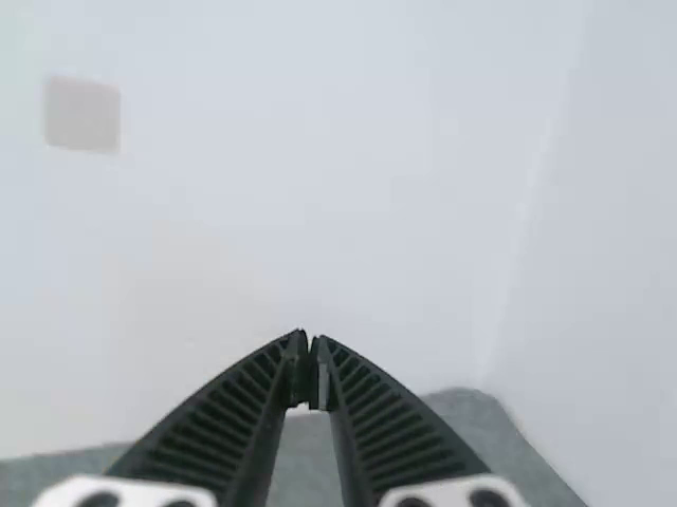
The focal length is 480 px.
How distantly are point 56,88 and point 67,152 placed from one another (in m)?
0.053

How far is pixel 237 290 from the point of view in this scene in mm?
515

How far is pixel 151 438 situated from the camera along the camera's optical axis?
0.086 metres

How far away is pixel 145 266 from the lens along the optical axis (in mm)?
472

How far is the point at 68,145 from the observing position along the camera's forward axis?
0.410m

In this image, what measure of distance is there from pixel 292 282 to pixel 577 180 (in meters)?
0.333

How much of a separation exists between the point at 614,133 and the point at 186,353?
19.79 inches

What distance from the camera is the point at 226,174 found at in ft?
1.516

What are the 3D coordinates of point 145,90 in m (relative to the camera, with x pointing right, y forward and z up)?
(-0.160, 0.413, 0.134)

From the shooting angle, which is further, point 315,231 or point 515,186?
point 515,186

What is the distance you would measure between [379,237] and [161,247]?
23.2cm

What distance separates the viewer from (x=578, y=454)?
53.2 centimetres

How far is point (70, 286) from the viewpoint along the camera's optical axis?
45.8 cm

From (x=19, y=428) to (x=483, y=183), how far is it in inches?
22.25

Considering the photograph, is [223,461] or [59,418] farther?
[59,418]

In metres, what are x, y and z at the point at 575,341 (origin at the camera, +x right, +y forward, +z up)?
(0.268, 0.534, -0.104)

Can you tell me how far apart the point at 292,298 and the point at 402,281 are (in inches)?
5.34

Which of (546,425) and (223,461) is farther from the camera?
(546,425)

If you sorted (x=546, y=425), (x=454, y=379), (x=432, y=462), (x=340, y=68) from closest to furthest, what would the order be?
(x=432, y=462)
(x=340, y=68)
(x=546, y=425)
(x=454, y=379)

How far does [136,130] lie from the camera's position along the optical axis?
42.2 centimetres

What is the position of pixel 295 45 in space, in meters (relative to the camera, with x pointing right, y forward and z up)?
(-0.034, 0.436, 0.183)

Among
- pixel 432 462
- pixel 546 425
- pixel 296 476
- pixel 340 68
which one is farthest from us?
pixel 546 425

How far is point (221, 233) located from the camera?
483mm
